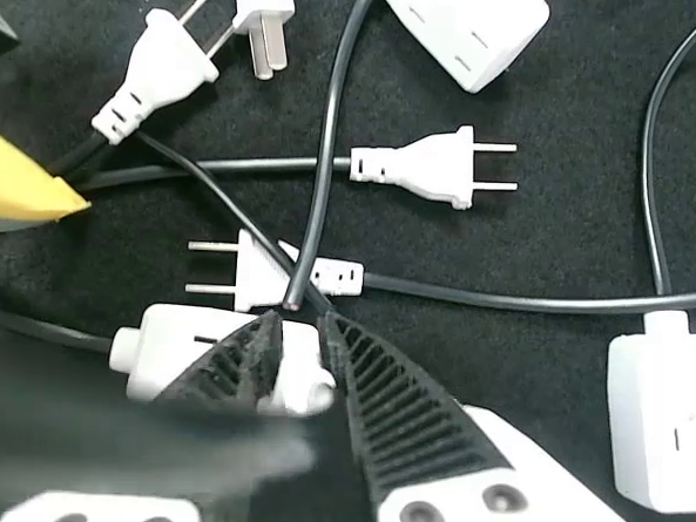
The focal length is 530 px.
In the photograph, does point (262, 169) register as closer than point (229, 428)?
No

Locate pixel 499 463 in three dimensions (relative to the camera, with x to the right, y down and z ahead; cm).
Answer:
(2.4, 3.2, 8.5)

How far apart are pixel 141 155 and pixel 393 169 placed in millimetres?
81

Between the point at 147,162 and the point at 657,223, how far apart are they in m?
0.171

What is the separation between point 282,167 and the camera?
0.171 meters

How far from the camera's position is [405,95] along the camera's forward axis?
0.182 m

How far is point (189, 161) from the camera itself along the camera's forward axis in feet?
0.536

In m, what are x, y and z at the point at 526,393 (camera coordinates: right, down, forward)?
(0.057, 0.042, 0.172)

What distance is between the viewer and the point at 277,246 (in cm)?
16.0

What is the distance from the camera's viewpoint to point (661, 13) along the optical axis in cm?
19.6

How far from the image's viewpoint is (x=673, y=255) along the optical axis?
7.25 inches

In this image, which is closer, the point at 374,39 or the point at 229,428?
the point at 229,428

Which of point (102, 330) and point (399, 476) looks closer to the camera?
point (399, 476)

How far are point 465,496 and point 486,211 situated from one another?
117 mm

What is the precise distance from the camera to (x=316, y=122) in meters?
0.178

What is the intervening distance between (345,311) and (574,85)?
11.3 centimetres

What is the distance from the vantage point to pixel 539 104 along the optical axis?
0.186 meters

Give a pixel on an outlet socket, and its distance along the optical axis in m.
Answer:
[162, 339], 0.148 m
